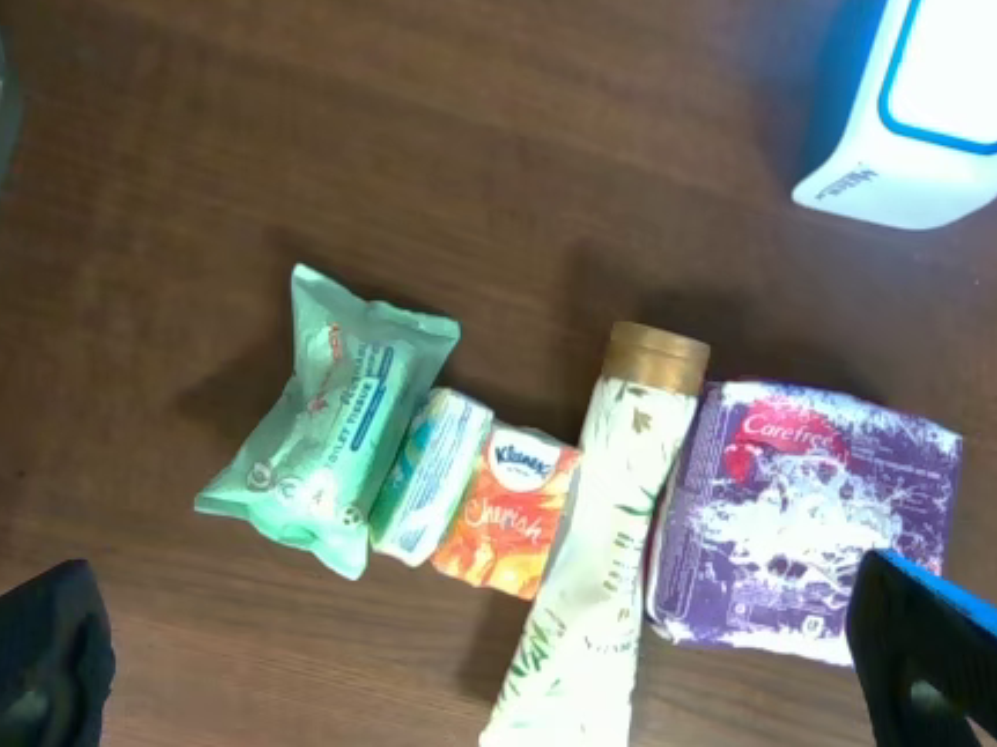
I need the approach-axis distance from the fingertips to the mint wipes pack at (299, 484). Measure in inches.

7.4 inches.

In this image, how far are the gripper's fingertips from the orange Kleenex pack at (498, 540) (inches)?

10.2 inches.

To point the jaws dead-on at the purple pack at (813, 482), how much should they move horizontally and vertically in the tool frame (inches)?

5.8 inches to the right, 5.3 inches down.

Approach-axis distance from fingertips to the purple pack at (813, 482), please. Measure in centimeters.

20.1 centimeters.

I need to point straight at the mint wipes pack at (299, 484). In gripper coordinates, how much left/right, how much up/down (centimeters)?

7.8 centimeters to the left, 12.7 centimeters down.

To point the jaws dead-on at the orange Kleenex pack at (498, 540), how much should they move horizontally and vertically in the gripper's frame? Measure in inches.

0.3 inches to the right, 6.5 inches down.

